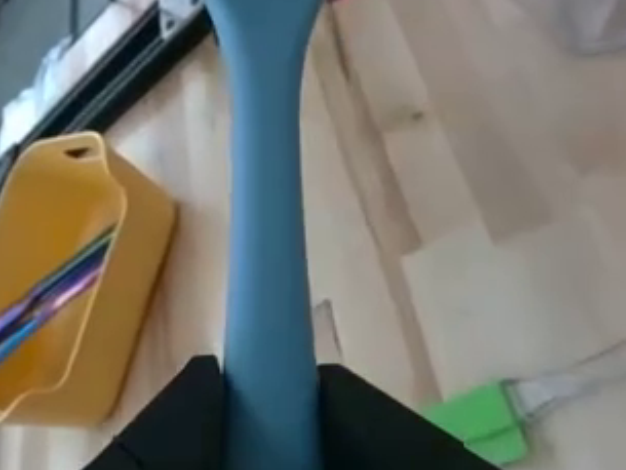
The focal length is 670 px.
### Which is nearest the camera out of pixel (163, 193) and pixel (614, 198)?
Pixel (614, 198)

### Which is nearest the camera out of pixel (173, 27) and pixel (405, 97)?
Pixel (405, 97)

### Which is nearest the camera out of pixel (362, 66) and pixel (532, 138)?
Pixel (532, 138)

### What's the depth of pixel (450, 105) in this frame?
361 millimetres

